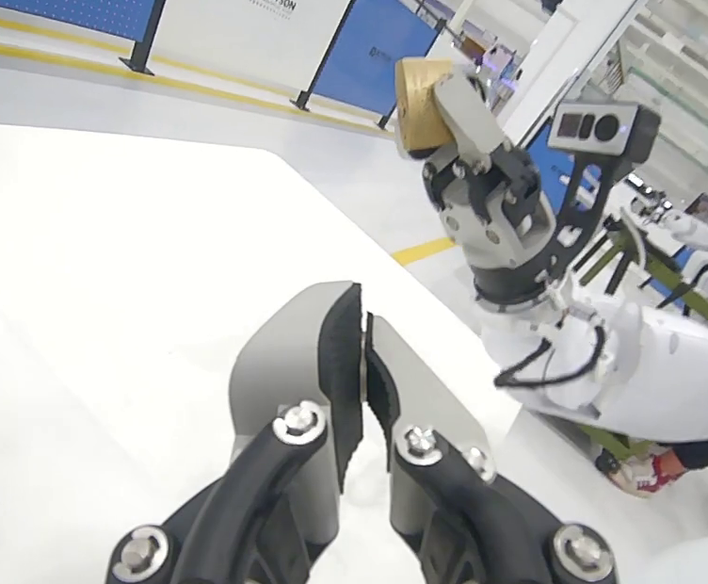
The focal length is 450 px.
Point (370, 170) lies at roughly 3369 mm from the camera.
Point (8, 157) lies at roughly 444 mm from the camera.
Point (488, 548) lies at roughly 63 mm from the camera.
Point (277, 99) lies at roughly 3352 mm from the camera.
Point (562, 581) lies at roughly 61 mm from the camera.
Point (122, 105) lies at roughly 2006 mm from the camera.
